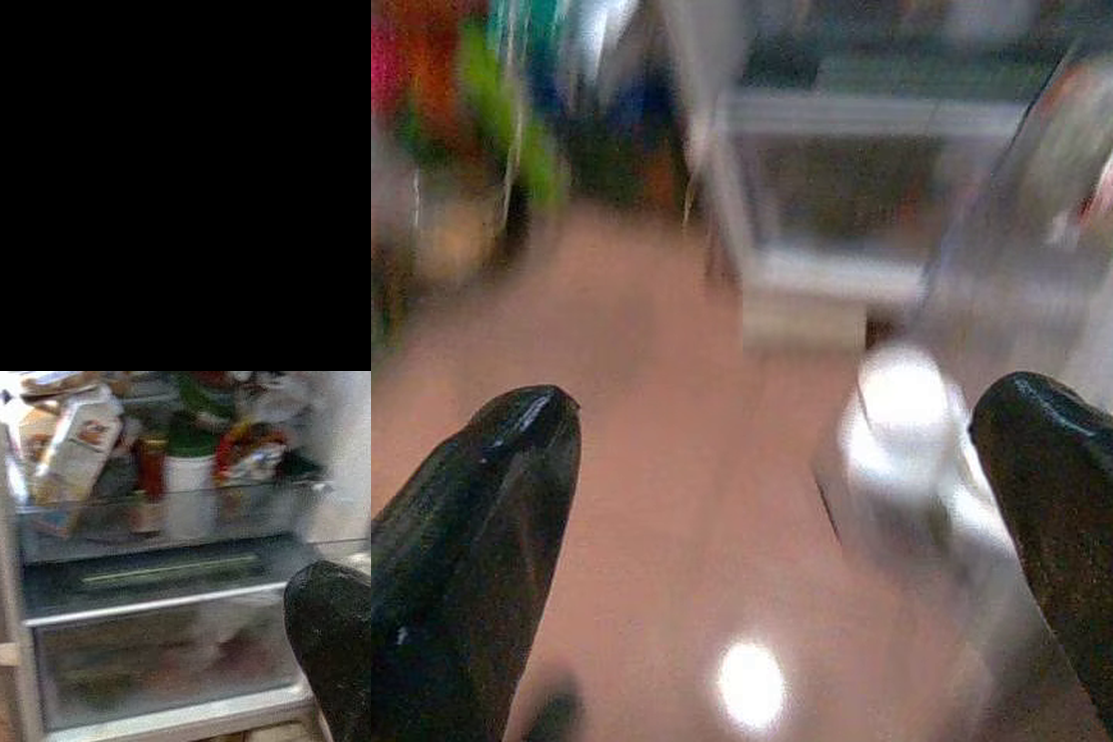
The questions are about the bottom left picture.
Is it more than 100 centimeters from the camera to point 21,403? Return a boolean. False
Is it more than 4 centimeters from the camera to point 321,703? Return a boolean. True
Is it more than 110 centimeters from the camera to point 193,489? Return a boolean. False
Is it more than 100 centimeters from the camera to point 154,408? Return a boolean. False
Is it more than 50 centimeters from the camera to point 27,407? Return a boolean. True
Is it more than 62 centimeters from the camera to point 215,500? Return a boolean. True
